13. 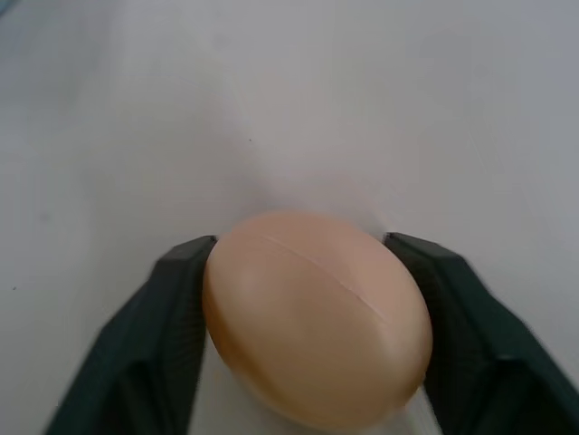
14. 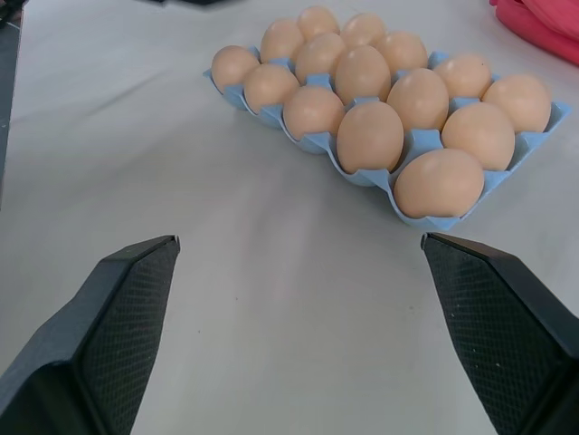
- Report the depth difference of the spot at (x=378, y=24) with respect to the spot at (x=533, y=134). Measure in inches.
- 3.1 inches
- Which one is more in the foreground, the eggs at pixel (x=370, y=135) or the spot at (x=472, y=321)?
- the spot at (x=472, y=321)
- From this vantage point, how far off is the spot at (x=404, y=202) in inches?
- 7.5 inches
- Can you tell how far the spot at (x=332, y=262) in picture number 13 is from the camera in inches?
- 2.7 inches
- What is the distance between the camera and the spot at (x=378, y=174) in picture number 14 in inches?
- 7.7 inches
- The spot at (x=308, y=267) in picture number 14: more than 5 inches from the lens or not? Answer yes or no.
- yes
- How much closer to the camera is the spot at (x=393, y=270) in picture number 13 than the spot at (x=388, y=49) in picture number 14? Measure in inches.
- 7.2 inches
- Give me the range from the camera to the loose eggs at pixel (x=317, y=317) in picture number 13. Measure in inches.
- 2.6 inches
